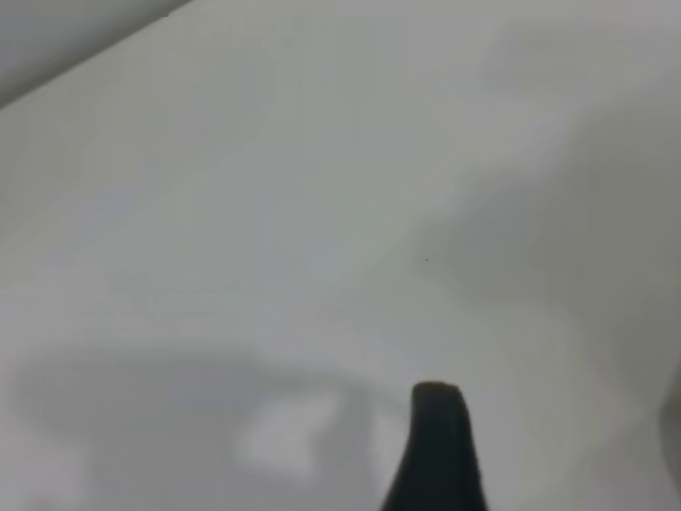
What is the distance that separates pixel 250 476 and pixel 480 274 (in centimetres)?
13.6

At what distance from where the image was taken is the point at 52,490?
325mm

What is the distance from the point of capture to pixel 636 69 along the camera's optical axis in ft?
1.328

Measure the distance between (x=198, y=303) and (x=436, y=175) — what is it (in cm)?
12.5

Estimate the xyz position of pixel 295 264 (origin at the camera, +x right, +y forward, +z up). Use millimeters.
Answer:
(-20, 358, -4)

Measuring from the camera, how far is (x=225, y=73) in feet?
1.224

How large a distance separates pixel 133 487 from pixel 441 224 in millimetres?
176

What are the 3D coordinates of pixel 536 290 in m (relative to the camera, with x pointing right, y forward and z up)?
(0.091, 0.373, -0.016)

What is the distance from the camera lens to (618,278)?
380 millimetres

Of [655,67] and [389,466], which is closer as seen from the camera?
[389,466]

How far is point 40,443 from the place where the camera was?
32.8 centimetres

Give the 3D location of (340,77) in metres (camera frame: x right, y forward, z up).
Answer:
(0.000, 0.381, 0.084)

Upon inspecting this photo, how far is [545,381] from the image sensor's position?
14.38 inches

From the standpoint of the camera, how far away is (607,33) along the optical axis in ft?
1.334

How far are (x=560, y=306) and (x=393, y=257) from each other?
0.267ft

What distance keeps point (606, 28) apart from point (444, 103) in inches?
3.76

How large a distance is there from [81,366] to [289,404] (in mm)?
88

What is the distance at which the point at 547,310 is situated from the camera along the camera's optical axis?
1.221ft

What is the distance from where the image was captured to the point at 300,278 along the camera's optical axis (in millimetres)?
357
